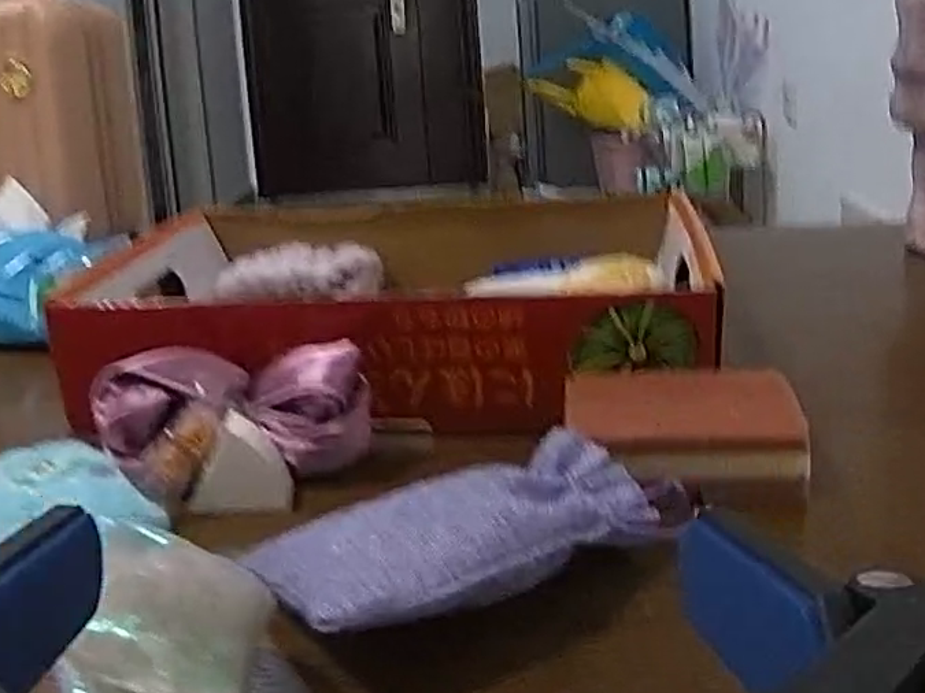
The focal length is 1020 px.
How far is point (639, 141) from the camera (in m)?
2.569
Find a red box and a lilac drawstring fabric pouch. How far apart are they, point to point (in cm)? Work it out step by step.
Red box: at (458, 364), depth: about 45.5 cm
Lilac drawstring fabric pouch: at (473, 537), depth: about 30.3 cm
Difference across the image: about 4.1 cm
Depth difference = 45.5 - 30.3 = 15.2 cm
Straight-line distance = sqrt(difference across the image^2 + depth difference^2) = sqrt(4.1^2 + 15.2^2) = 15.7 cm
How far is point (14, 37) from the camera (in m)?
0.719
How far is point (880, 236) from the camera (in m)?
0.756
